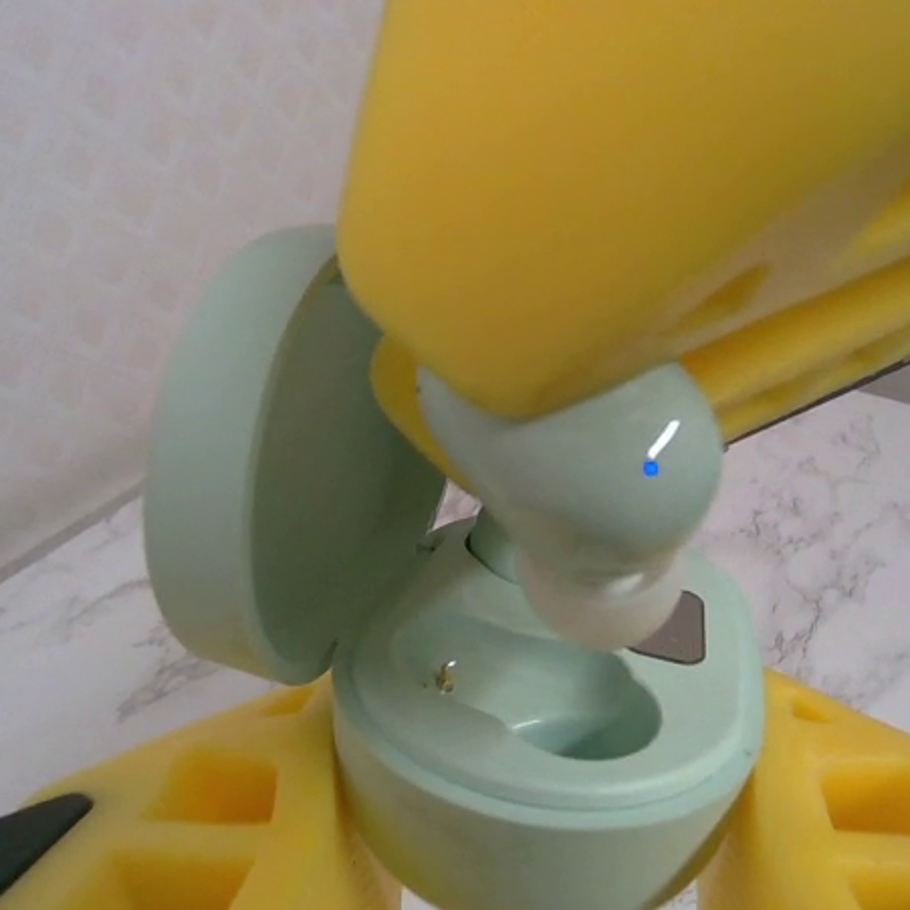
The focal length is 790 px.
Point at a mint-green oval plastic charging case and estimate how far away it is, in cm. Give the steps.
Pixel: (541, 785)
Edge pixels: (166, 379), (709, 856)
Size in pixels = sqrt((709 - 166)**2 + (856 - 379)**2) = 723 px
Actual size ~ 5.5 cm
Depth = focal length * actual size / size in pixels = 790 * 5.5 / 723 = 6.0 cm
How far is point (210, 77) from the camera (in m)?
0.58
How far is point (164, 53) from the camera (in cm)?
54.7
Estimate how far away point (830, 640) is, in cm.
47.6
